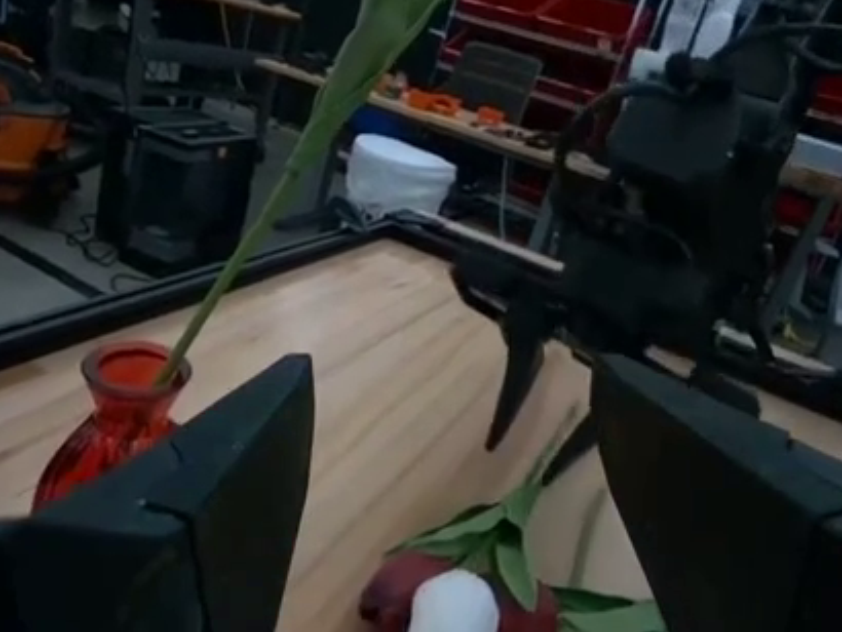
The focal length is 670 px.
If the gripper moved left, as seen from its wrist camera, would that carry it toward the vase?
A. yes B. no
A.
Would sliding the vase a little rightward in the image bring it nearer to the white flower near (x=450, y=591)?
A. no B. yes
B.
